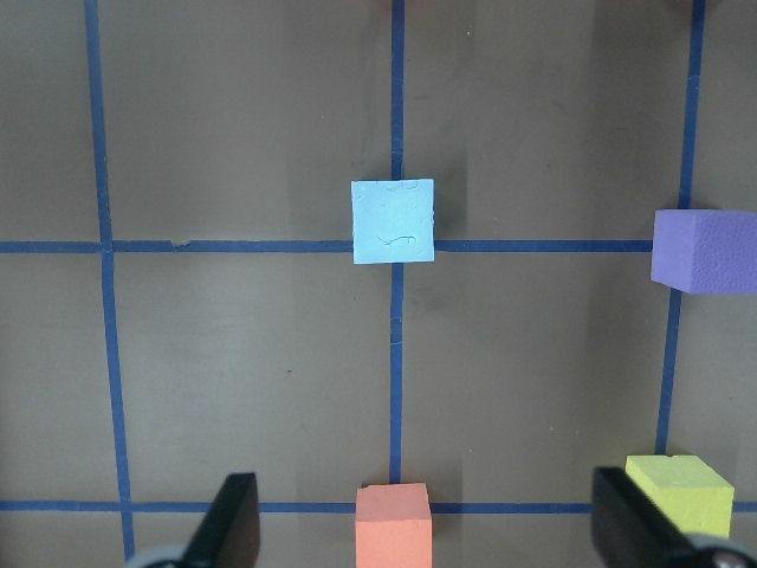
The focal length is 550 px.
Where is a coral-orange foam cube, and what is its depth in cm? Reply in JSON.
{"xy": [393, 523], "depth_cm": 43.1}
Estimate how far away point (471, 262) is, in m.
0.461
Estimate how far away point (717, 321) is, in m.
0.468
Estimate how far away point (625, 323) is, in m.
0.469
